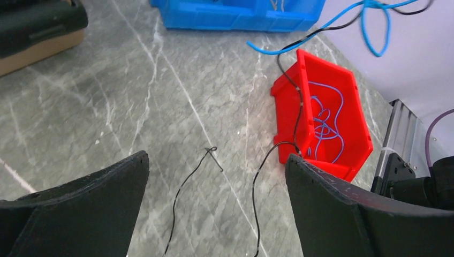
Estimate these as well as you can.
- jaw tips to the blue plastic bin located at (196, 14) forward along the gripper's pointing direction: 24 cm.
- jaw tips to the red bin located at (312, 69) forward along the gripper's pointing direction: 23 cm.
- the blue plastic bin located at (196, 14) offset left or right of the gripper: Left: 4 cm.
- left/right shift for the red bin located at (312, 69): Right: 14 cm.
